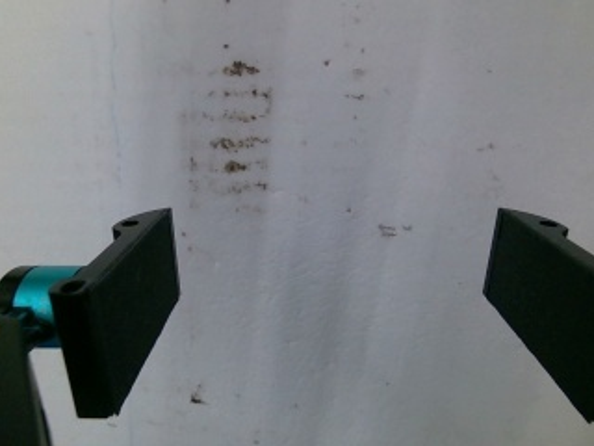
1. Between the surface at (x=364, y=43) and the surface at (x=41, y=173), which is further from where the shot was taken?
the surface at (x=41, y=173)
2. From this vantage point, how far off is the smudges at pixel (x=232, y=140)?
0.194m
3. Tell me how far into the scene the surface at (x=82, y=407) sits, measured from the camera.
0.071m
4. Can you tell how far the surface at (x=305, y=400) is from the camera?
0.223m
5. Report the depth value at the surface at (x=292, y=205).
0.199m
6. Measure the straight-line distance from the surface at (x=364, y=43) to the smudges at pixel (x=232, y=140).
0.075m
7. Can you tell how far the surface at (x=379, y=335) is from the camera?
0.210m
